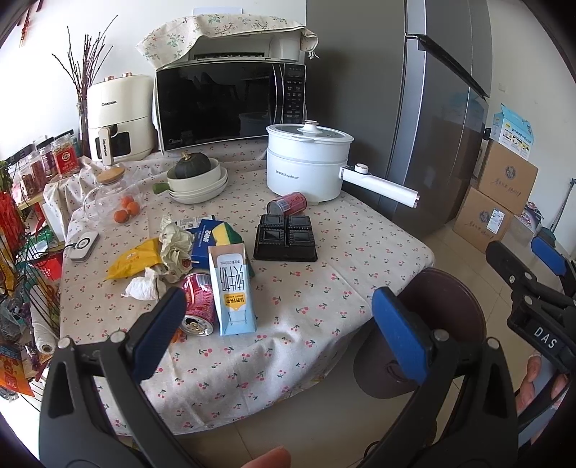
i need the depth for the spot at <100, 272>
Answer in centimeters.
Roughly 33.2 centimeters from the viewpoint.
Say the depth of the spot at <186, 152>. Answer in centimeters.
Maybe 61.6 centimeters.
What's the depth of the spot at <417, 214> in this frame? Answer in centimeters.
Depth: 73.3 centimeters.
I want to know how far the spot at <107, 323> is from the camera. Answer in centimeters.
The spot at <107, 323> sits about 25.2 centimeters away.
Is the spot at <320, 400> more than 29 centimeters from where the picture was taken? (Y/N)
Y
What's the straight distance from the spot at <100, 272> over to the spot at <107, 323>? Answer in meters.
Estimated: 0.132 meters.
